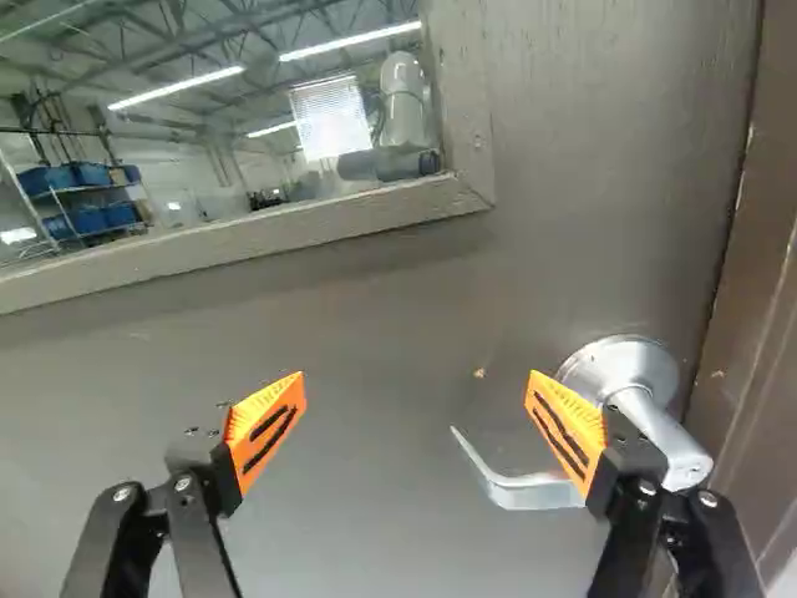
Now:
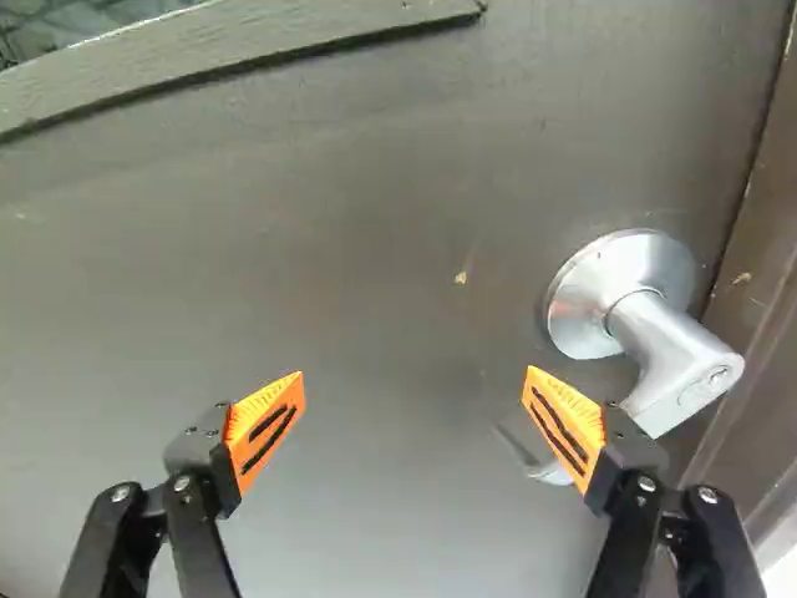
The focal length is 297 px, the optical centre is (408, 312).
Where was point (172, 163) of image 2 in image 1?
[261, 303]
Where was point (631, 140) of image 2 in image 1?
[612, 275]
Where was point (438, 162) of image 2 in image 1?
[460, 296]
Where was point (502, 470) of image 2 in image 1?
[524, 533]
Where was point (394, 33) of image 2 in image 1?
[426, 218]
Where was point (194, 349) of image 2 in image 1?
hidden
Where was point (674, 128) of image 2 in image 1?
[647, 265]
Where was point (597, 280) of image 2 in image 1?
[594, 378]
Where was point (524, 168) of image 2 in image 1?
[528, 297]
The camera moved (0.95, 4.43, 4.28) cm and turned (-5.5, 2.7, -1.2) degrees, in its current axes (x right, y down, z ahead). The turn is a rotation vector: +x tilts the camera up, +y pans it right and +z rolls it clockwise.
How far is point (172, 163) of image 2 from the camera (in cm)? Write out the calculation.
Same point in image 1: (261, 303)
Lens distortion: small
Corrected for the turn = (261, 303) rotated by (5.5, -2.7, 1.2) degrees = (242, 270)
Disparity in y = 270 − 163 = 107 px
Pixels from centre = 270 − 312 = -42 px
Depth = (focal length × move down − pixels from centre × move ahead) / disparity = (297 × 4.43 − (-42) × 4.28) / 107 = (1315.71 − (-179.76)) / 107 = 1495.47 / 107 = 14.0 cm
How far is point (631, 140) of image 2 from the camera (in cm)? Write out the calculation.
Same point in image 1: (612, 275)
Lens distortion: small
Corrected for the turn = (612, 275) rotated by (5.5, -2.7, 1.2) degrees = (596, 251)
Disparity in y = 251 − 140 = 111 px
Pixels from centre = 251 − 312 = -61 px
Depth = (focal length × move down − pixels from centre × move ahead) / disparity = (297 × 4.43 − (-61) × 4.28) / 111 = (1315.71 − (-261.08)) / 111 = 1576.79 / 111 = 14.2 cm
